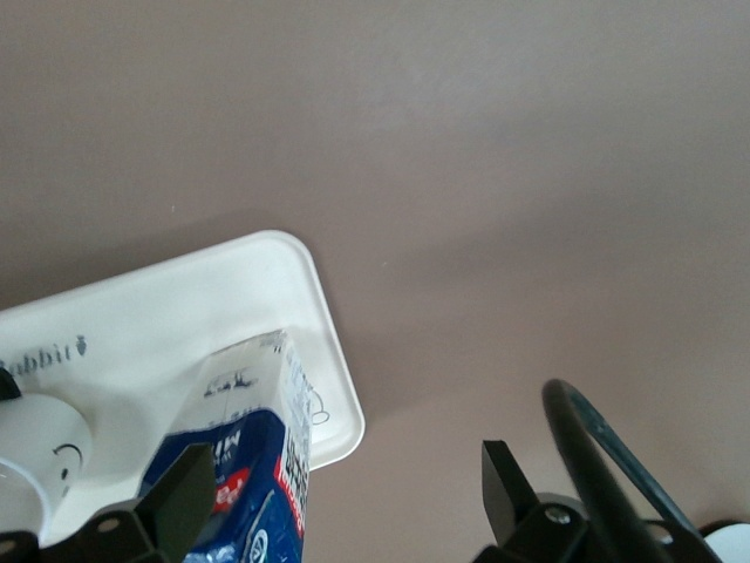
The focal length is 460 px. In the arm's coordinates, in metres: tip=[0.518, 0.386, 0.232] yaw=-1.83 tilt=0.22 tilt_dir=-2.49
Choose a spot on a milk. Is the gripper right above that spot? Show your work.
Milk: pixel (246, 469)
Where the gripper would land: (315, 289)
Gap right in the picture ≈ -0.041 m
Gap up in the picture ≈ -0.028 m
Picture right, in the arm's axes = (cos(yaw), sin(yaw)) = (cos(-1.83), sin(-1.83)) = (-0.256, -0.967)
Picture up, in the arm's axes = (-sin(yaw), cos(yaw)) = (0.967, -0.256)
Move = gap right × picture right + gap up × picture up = -0.041 × (-0.256, -0.967) + (-0.028) × (0.967, -0.256) = (-0.017, 0.047) m
Goal = tip + move = (0.518, 0.386) + (-0.017, 0.047) = (0.501, 0.433) m
Length of the move = √((-0.017)² + 0.047²) = 0.050 m
Lined up (within 0.02 m)? 0.050 ≥ 0.02, so no
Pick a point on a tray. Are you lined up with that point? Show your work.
Tray: pixel (176, 305)
Where the gripper would land: (315, 289)
Gap right in the picture ≈ -0.112 m
Gap up in the picture ≈ -0.006 m
Picture right, in the arm's axes = (cos(yaw), sin(yaw)) = (cos(-1.83), sin(-1.83)) = (-0.256, -0.967)
Picture up, in the arm's axes = (-sin(yaw), cos(yaw)) = (0.967, -0.256)
Move = gap right × picture right + gap up × picture up = -0.112 × (-0.256, -0.967) + (-0.006) × (0.967, -0.256) = (0.023, 0.110) m
Goal = tip + move = (0.518, 0.386) + (0.023, 0.110) = (0.541, 0.496) m
Length of the move = √(0.023² + 0.110²) = 0.112 m
Lined up (within 0.02 m)? 0.112 ≥ 0.02, so no
